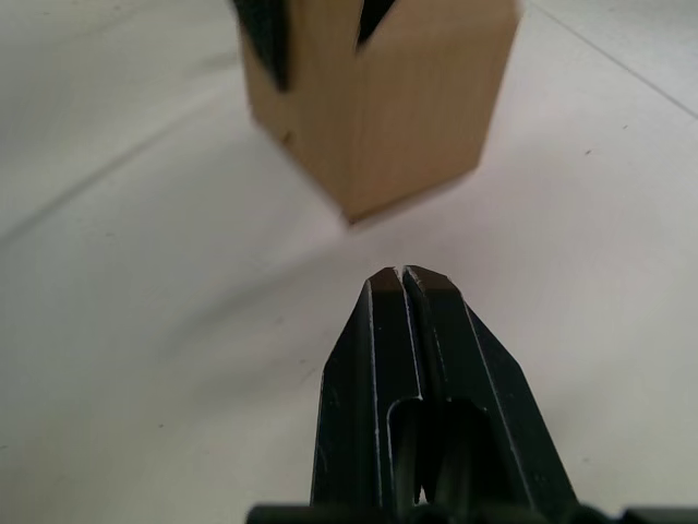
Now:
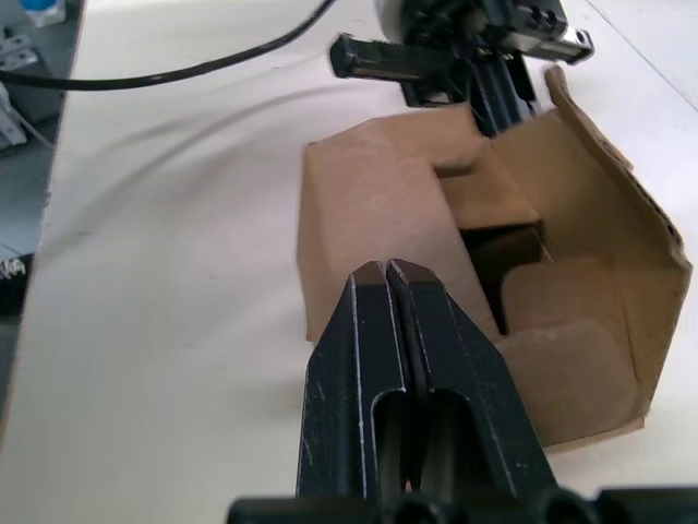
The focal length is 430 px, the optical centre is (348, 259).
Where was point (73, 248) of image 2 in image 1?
out of view
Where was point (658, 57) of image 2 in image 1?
out of view
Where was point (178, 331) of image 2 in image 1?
[67, 220]
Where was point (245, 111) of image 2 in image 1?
[70, 41]
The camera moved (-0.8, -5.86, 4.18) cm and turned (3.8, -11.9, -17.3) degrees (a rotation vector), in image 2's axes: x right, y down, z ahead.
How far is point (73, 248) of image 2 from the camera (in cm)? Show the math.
Match in image 1: out of view, so can't triangulate
Depth: about 17.3 cm
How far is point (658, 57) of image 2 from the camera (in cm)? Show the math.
Match in image 1: out of view, so can't triangulate
Depth: about 27.1 cm
